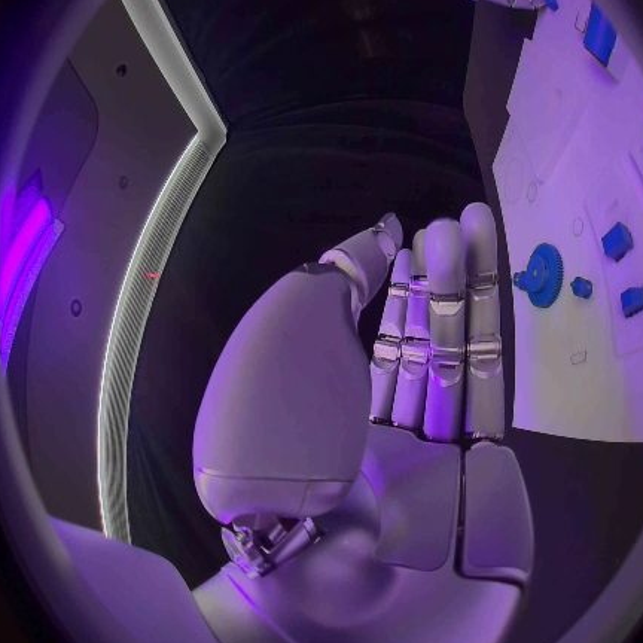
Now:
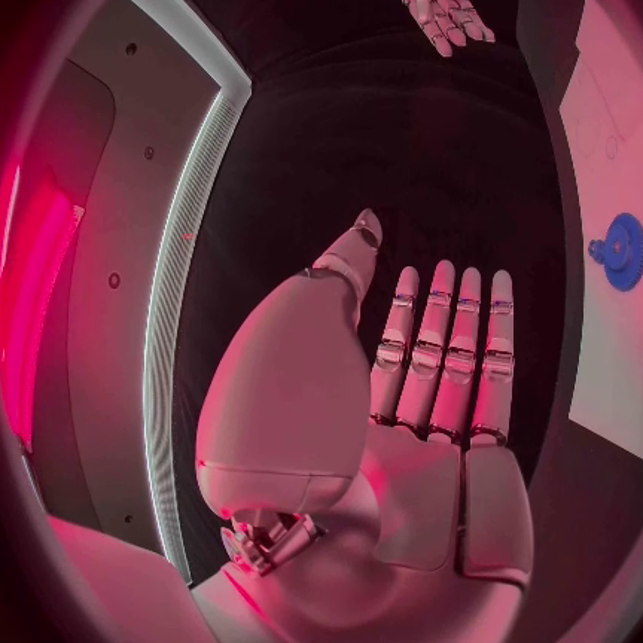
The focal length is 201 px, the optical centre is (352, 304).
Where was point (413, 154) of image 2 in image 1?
[368, 212]
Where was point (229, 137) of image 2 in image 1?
[201, 182]
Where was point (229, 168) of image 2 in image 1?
[198, 213]
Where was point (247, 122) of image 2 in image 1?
[219, 170]
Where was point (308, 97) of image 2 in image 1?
[278, 153]
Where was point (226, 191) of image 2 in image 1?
[193, 235]
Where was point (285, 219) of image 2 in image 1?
[248, 269]
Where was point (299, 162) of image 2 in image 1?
[265, 216]
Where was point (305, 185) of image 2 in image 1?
[269, 237]
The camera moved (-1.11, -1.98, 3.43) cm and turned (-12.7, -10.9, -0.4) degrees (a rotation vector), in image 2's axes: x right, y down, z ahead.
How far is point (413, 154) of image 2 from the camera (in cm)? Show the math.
Match in image 1: (368, 212)
Lens distortion: too large to triangulate
Depth: about 53.7 cm
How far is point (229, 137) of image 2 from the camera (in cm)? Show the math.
Match in image 1: (201, 182)
Lens distortion: too large to triangulate
Depth: about 125.8 cm
